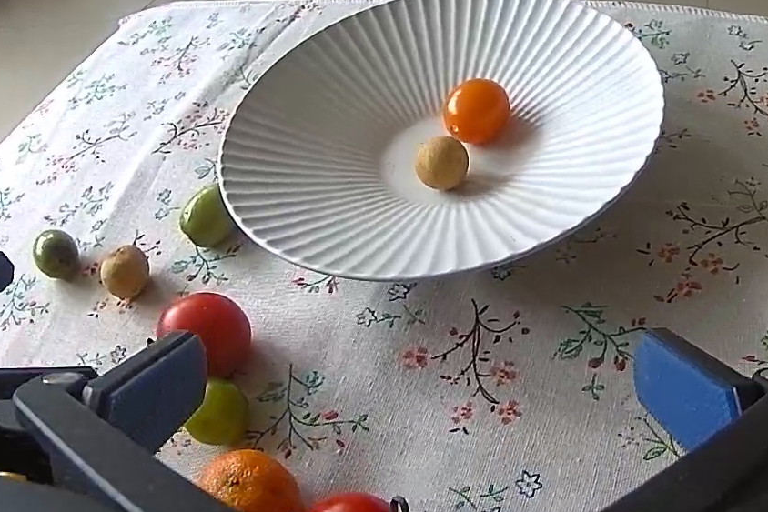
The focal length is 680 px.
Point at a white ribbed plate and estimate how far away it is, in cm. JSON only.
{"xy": [335, 189], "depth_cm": 31.7}
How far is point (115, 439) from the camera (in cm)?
7.1
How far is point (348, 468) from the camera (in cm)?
23.5
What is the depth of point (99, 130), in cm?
44.4
